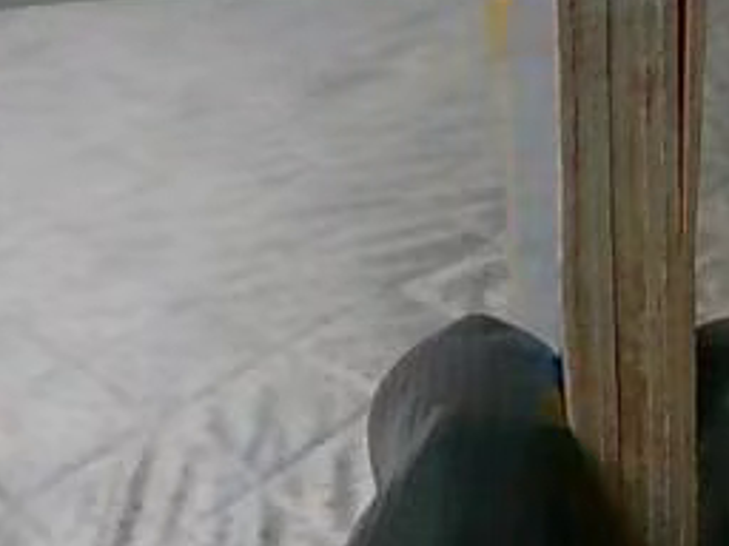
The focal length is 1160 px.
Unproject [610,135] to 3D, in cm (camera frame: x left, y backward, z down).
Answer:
(-1.7, -7.7, -0.9)

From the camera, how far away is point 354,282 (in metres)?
0.856

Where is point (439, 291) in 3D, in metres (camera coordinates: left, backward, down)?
(-0.056, -0.829, 0.014)

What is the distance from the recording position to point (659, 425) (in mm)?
74

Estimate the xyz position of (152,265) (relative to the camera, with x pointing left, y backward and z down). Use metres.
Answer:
(0.162, -0.918, -0.005)

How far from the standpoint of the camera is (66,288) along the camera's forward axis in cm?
91.1

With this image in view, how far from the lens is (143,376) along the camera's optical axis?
80.1 centimetres

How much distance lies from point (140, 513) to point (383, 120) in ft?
1.630

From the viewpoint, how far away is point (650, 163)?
0.076 meters

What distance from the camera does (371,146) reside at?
1032 millimetres

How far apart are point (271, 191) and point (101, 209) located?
147 millimetres

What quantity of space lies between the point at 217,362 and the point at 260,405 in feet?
0.200

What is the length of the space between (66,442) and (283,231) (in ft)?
0.846

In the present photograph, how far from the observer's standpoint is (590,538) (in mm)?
74

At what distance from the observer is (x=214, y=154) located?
3.476 ft

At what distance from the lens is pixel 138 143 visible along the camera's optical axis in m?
1.106
